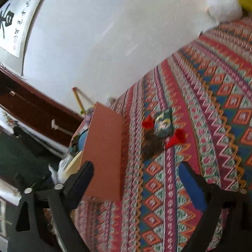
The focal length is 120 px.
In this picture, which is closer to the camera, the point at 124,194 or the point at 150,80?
the point at 124,194

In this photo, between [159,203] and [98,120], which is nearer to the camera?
[159,203]

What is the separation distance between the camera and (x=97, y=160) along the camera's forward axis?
300 millimetres

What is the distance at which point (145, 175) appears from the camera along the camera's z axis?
0.822 feet

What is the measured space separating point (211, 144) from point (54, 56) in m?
0.862

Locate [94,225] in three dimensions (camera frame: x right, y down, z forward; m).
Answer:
(-0.112, 0.328, 0.287)

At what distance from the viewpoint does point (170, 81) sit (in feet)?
1.147

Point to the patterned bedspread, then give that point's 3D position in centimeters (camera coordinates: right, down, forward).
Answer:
(223, 108), at (18.0, -3.5, 16.7)

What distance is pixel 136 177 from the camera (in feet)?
0.885

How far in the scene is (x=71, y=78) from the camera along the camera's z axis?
69.1 centimetres

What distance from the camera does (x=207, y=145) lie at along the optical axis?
16.8 cm

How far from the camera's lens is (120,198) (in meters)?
0.272

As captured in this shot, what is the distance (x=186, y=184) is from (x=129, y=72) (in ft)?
2.084

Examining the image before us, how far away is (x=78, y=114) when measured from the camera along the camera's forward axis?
95.9 centimetres

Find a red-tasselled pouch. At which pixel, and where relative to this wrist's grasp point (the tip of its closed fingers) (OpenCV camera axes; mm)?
(162, 124), offset (75, -45, 143)

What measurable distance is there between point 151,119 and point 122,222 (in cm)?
28.3

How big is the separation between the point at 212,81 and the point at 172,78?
0.512 ft

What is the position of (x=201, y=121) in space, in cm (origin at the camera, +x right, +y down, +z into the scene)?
(14.5, -1.0, 20.0)

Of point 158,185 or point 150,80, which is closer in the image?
point 158,185
